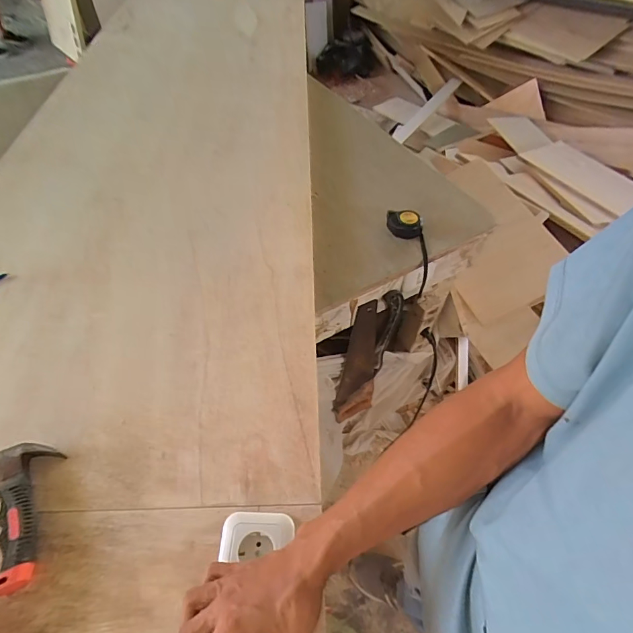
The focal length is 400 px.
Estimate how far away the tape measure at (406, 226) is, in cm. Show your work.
Edge pixels: (386, 224), (422, 224)
Real size ≈ 7.0 cm
Size in pixels = 422 - 386 = 36 px
Depth = focal length * real size / size in pixels = 400 * 7.0 / 36 = 77.8 cm
